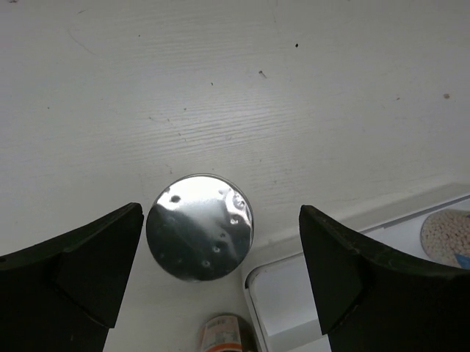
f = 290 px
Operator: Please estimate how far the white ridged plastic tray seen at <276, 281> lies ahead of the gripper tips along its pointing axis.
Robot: 2.3 centimetres along the approach axis.
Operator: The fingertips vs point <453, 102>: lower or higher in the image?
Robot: In the image, the fingertips appear lower than point <453, 102>.
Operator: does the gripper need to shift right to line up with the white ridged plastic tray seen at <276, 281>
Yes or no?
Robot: yes
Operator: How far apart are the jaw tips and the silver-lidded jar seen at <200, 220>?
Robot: Distance is 1.1 centimetres.
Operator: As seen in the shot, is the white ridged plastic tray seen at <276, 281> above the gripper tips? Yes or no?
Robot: No.
